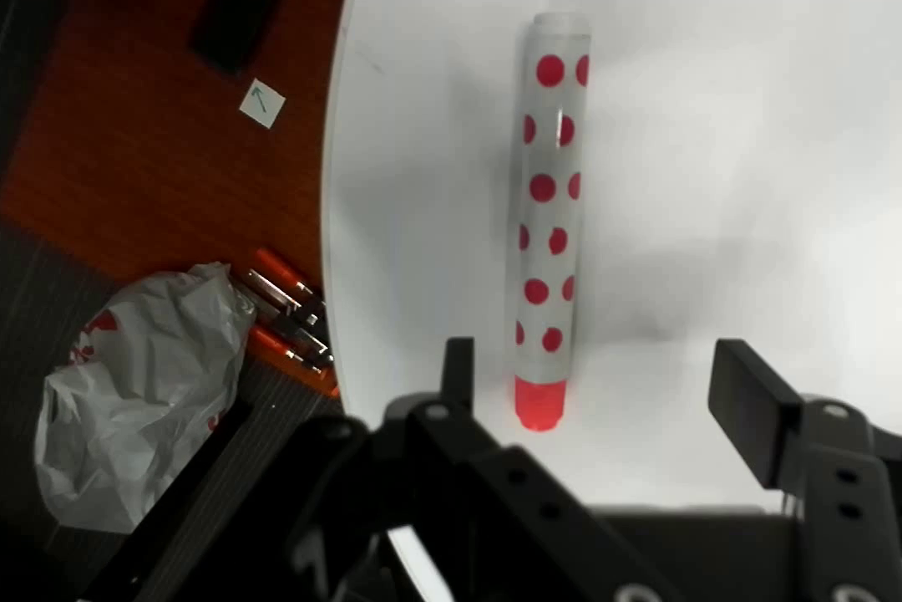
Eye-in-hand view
Q: Across, is the plastic bag bigger than 40 cm? Write 1 for yes and 0 for no.
A: 0
Q: distance camera the plastic bag
(Unit: centimetres)
A: 75.5 cm
Q: How long is the plastic bag in reality, in centimetres?
A: 37.7 cm
